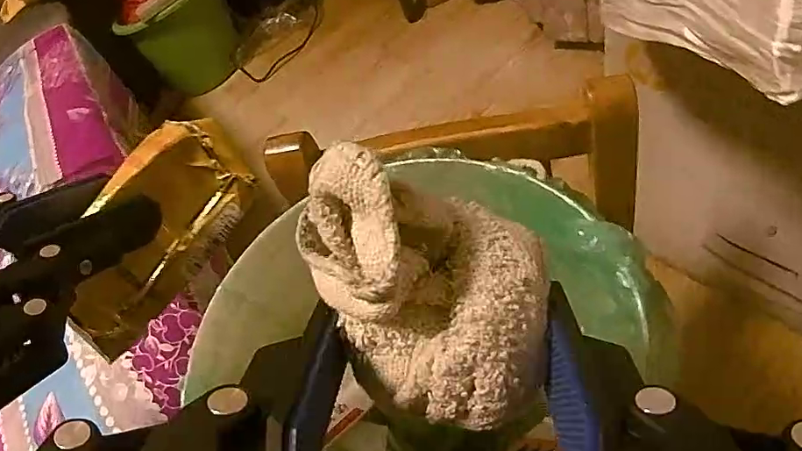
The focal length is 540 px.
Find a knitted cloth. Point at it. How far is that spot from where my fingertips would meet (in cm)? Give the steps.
Where the fingertips would meet: at (446, 309), depth ≈ 12.9 cm
Knitted cloth: at (435, 289), depth ≈ 10.9 cm
Forward = object depth - fingertip depth = 10.9 - 12.9 = -2.0 cm
Right of the fingertips ≈ -0.2 cm
Down from the fingertips ≈ -1.0 cm
Straight-line distance = sqrt(forward^2 + right^2 + down^2) = sqrt((-2.0)^2 + (-0.2)^2 + (-1.0)^2) = 2.2 cm
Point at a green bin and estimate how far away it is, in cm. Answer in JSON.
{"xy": [191, 39], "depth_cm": 132.7}
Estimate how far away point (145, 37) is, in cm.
126.2
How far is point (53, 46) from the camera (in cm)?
83.0
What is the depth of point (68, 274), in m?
0.130
